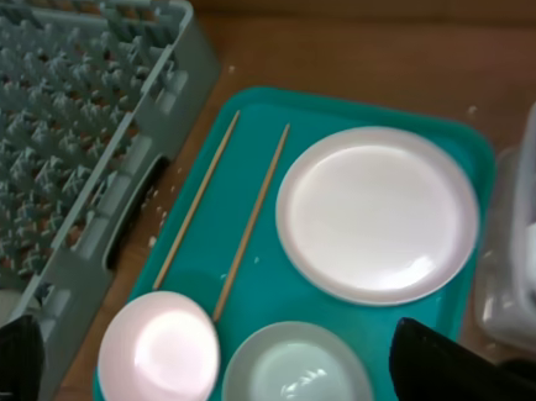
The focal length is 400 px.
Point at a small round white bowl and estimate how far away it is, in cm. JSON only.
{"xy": [297, 374], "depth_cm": 36.7}
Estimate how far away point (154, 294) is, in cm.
39.3
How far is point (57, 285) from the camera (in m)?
0.396
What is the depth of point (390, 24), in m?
0.508
